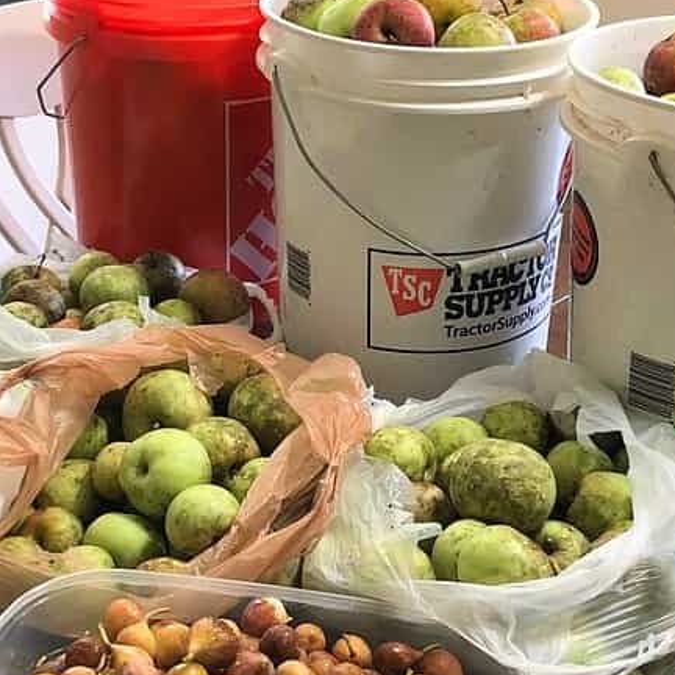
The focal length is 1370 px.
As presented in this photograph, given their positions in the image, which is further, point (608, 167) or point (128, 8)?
point (128, 8)

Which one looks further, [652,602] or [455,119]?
[455,119]

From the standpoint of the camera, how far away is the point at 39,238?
243 centimetres

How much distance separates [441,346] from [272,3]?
0.33m

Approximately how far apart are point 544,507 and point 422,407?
0.16 m

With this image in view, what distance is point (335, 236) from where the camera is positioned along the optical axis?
3.57 feet

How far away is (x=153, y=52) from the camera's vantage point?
1.26 meters

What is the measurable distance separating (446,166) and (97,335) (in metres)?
0.30

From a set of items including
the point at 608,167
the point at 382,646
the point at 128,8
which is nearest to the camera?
the point at 382,646

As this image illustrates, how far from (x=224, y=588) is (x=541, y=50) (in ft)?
1.52

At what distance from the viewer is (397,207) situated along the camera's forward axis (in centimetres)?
105

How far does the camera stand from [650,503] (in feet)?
2.83

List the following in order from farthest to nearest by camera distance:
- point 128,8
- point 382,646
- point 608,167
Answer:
point 128,8 → point 608,167 → point 382,646

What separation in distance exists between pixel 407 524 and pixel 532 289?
1.10ft

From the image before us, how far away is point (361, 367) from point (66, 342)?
0.79 ft

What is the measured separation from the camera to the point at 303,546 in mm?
866

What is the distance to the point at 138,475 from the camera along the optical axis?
0.92m

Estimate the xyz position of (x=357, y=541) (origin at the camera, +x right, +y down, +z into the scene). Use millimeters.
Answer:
(12, 127, 846)

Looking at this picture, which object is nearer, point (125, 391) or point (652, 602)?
point (652, 602)

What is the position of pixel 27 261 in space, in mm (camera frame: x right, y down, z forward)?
(-297, -73, 1310)

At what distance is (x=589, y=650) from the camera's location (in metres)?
0.81

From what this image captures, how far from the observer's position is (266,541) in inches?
34.1

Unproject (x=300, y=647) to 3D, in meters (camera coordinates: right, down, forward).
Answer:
(-0.02, 0.18, 0.77)
